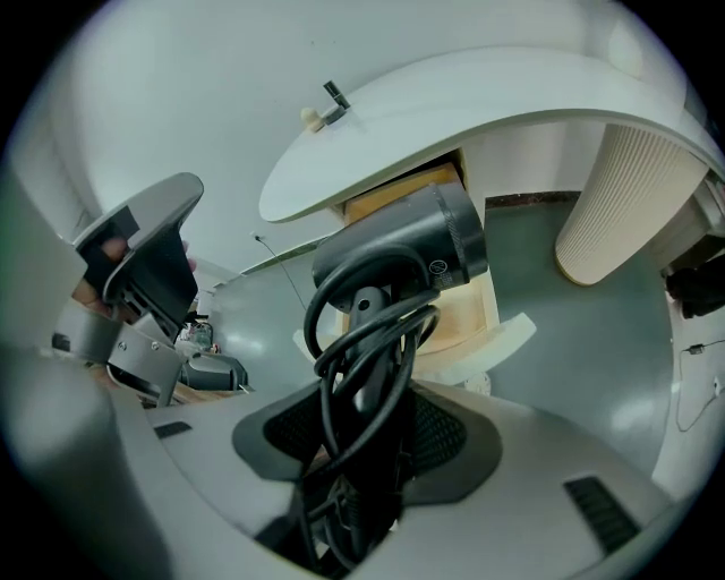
### Depth of the surface at column 451, row 205 from the viewer?
The surface at column 451, row 205 is at a depth of 0.089 m.

### distance the surface at column 287, row 424 and the surface at column 224, row 165
The surface at column 287, row 424 and the surface at column 224, row 165 sit about 1.190 m from each other.

### How far does the surface at column 254, row 288 lie from the point of view of this shot?
The photo places the surface at column 254, row 288 at a depth of 2.169 m.

### How far does the camera sit from the surface at column 224, row 165?
The distance from the camera to the surface at column 224, row 165 comes out to 0.650 m.

### The surface at column 249, row 316 from the surface at column 437, row 211, distance?
The estimated distance from the surface at column 437, row 211 to the surface at column 249, row 316 is 2.599 m.

### From where the camera is, is the surface at column 287, row 424 the more distant one compared to the surface at column 249, row 316? Return a boolean.
False

### Which is nearest the camera out of the surface at column 437, row 211 and the surface at column 506, row 175?
Out of the surface at column 437, row 211 and the surface at column 506, row 175, closest to the camera is the surface at column 437, row 211.

